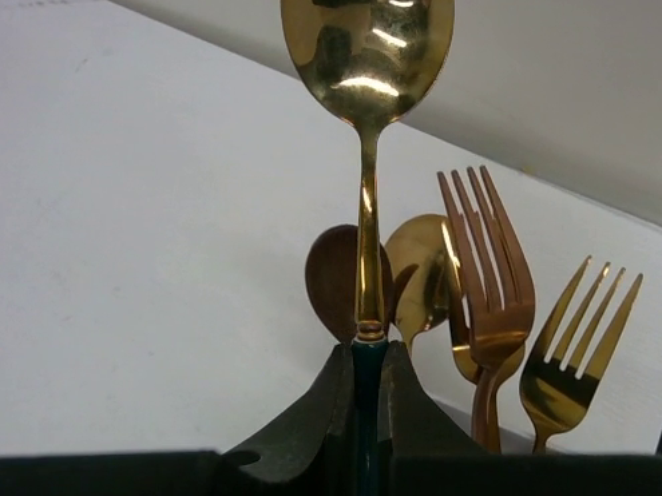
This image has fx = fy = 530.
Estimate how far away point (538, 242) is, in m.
0.324
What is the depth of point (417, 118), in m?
0.373
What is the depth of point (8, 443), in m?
0.297
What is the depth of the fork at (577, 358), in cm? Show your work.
Physical size ≈ 2.2 cm
Opposite edges: (537, 340), (605, 371)
Apparent size = √((605 − 537)² + (371 − 340)²) = 75 px
Depth = focal length × physical size / apparent size = 530 × 2.2 / 75 = 15.5 cm
